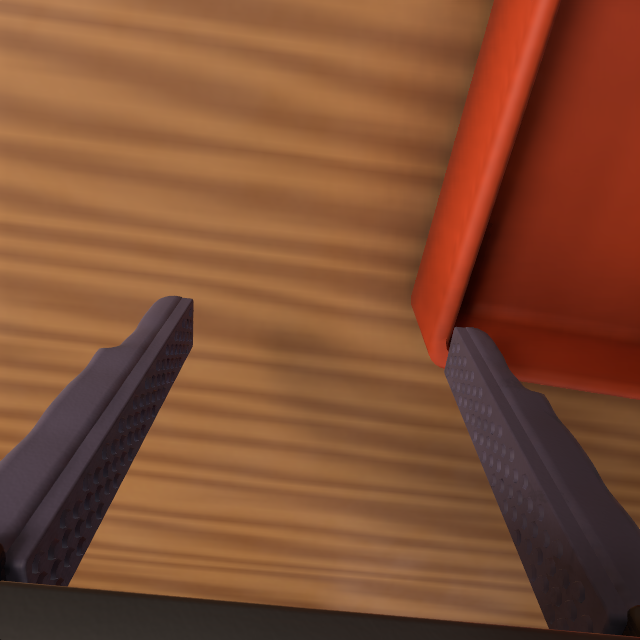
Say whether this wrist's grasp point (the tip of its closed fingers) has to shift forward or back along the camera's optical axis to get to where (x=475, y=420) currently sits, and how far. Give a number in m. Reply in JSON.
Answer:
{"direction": "back", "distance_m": 0.032}

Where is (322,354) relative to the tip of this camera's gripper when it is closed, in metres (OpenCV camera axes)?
(0.000, 0.011, 0.084)

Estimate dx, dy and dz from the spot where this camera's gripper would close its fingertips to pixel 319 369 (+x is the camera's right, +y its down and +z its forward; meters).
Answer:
(-0.001, 0.019, 0.087)

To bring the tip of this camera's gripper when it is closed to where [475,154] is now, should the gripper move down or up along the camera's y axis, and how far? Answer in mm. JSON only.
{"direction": "up", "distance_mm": 60}

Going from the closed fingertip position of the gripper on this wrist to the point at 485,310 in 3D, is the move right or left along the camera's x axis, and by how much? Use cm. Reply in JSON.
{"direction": "right", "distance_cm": 7.2}

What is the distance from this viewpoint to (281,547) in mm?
311

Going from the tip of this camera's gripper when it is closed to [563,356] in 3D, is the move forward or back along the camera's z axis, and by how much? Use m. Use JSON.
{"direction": "forward", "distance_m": 0.043}

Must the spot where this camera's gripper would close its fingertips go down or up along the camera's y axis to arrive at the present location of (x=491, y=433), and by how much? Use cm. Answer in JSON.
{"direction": "down", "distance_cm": 2.2}

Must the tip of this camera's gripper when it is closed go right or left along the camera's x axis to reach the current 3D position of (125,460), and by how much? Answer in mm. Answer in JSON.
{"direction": "left", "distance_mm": 41}

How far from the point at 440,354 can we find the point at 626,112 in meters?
0.11

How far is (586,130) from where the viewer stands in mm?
199

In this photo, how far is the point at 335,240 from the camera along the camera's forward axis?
8.91 inches

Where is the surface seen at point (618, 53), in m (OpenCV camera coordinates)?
(0.106, -0.094, 0.188)

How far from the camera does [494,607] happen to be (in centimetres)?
33.4

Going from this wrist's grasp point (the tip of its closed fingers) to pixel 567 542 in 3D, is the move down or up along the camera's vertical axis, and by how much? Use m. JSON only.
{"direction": "down", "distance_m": 0.032}

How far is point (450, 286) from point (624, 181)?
0.293ft

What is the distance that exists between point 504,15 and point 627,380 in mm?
138

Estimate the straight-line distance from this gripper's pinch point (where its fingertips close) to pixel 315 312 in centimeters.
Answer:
7.4

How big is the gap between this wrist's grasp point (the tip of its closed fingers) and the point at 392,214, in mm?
78

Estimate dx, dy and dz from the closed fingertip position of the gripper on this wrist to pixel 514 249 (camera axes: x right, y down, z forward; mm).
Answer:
(80, -34, 52)
